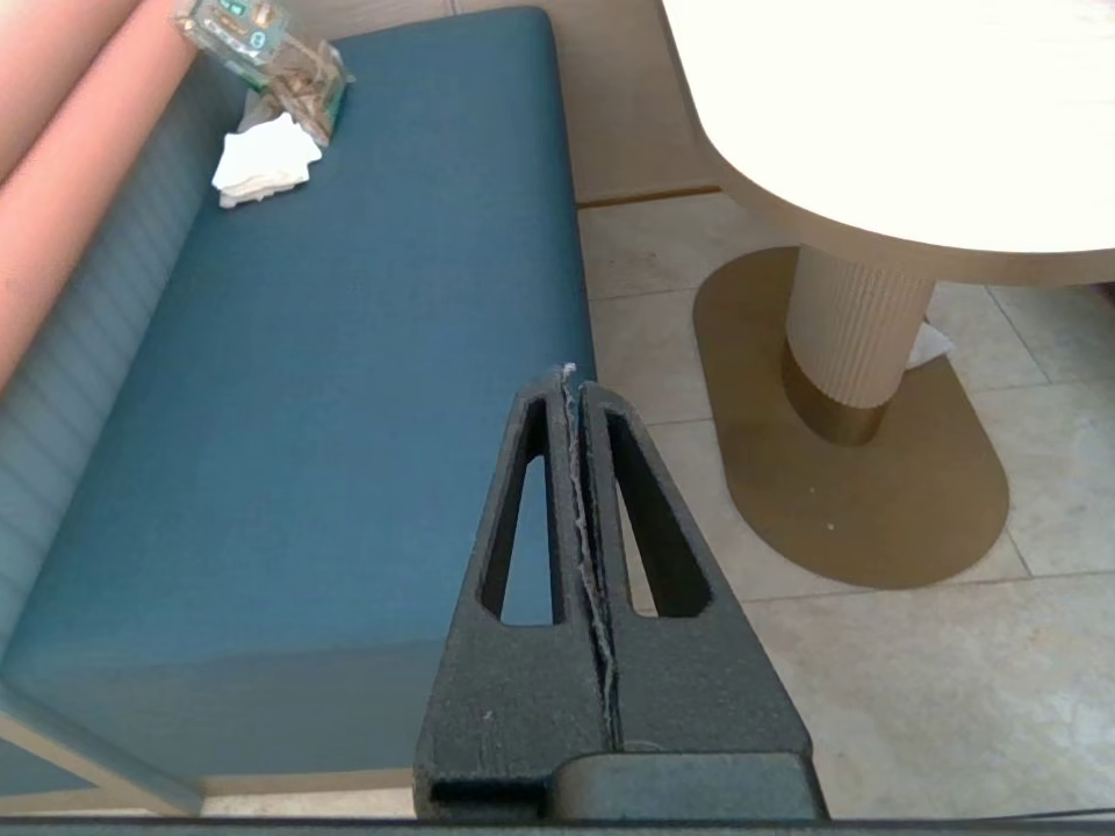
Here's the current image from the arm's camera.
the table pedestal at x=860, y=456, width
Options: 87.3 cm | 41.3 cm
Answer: 41.3 cm
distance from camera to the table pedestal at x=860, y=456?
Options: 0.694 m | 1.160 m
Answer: 1.160 m
